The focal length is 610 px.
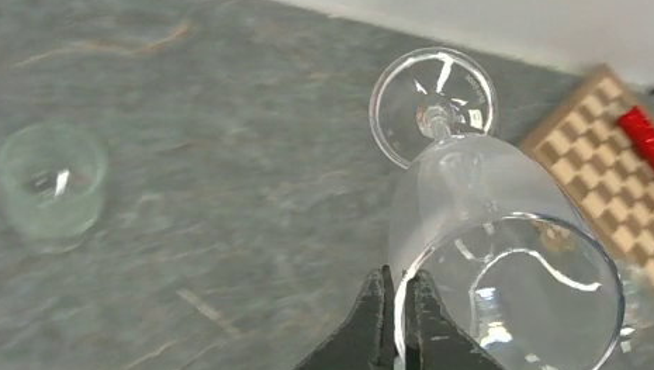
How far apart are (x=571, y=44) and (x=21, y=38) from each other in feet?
2.34

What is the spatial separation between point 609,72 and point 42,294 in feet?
2.71

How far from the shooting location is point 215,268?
595mm

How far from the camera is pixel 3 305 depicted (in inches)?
20.61

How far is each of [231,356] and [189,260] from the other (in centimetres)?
9.8

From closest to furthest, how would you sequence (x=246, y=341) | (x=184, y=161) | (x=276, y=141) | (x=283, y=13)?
(x=246, y=341)
(x=184, y=161)
(x=276, y=141)
(x=283, y=13)

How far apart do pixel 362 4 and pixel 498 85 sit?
223 mm

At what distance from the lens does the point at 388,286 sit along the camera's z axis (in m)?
0.13

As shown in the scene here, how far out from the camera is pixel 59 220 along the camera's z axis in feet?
1.82

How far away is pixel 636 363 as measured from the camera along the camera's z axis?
2.354 feet

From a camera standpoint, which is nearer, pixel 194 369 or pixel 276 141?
pixel 194 369

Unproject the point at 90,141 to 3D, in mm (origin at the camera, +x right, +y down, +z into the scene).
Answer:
(-217, -40, 604)

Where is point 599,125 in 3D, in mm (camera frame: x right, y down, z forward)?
(400, -87, 851)

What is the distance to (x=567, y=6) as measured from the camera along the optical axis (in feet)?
2.68

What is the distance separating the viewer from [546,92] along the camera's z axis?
2.887 ft

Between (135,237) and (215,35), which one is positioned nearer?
(135,237)

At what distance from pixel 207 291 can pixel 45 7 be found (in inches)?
13.06

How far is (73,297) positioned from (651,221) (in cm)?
71.9

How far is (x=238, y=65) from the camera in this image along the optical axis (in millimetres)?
706

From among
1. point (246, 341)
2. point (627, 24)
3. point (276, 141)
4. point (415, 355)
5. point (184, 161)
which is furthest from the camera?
point (627, 24)

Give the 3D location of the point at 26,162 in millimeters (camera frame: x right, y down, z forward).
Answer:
(-242, -17, 534)

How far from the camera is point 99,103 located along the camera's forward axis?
62.9cm

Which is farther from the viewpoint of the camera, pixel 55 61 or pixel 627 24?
pixel 627 24
